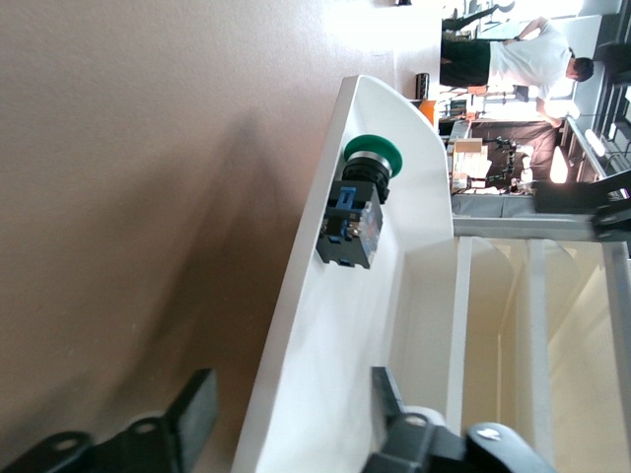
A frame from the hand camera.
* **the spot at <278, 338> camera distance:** 174 millimeters
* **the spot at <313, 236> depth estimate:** 195 millimeters
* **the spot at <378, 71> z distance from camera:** 606 millimeters
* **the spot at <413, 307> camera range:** 402 millimeters
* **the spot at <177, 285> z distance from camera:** 224 millimeters
